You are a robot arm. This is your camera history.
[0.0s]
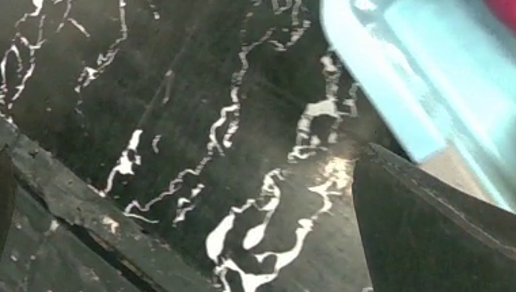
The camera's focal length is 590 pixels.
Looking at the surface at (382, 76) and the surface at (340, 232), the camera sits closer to the surface at (382, 76).
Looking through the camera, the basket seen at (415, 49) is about 26.4 cm away.
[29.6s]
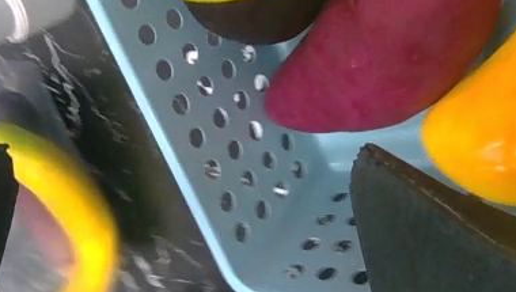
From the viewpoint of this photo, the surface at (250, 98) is 25.1 cm away.
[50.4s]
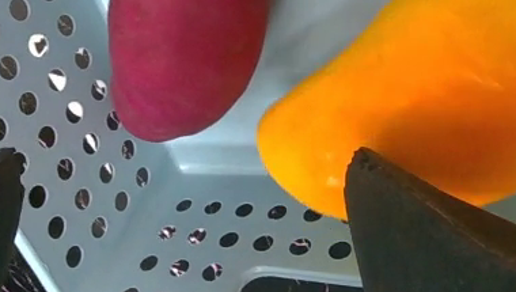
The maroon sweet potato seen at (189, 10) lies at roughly 15.9 cm from the camera.
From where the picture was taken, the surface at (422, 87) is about 14.9 cm away.
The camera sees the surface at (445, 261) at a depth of 9.6 cm.
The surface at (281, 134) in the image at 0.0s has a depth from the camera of 29.0 cm.
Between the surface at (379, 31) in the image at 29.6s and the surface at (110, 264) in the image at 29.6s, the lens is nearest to the surface at (379, 31) in the image at 29.6s.
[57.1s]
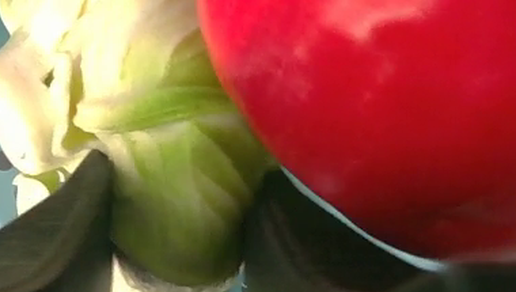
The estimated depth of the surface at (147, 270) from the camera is 12.2 cm.
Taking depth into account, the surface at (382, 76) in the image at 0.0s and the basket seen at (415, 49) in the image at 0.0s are 8.2 cm apart.
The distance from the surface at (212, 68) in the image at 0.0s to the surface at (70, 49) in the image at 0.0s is 8.6 cm.
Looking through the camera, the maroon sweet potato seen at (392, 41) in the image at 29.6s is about 18.9 cm away.
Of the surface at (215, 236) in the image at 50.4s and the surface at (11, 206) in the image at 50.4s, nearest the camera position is the surface at (11, 206) in the image at 50.4s.
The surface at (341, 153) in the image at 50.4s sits 16.6 cm from the camera.
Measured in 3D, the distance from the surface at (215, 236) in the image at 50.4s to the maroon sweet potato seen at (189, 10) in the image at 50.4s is 10.0 cm.
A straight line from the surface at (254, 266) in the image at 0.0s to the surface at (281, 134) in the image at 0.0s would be 6.8 cm long.
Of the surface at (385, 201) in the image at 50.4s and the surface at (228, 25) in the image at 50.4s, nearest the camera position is the surface at (385, 201) in the image at 50.4s.
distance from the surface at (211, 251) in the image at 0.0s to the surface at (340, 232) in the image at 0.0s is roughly 6.7 cm
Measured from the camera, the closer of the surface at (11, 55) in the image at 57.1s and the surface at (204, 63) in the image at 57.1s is the surface at (204, 63) in the image at 57.1s.
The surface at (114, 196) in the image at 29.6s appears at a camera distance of 41.8 cm.
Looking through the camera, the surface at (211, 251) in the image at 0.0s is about 30.9 cm away.
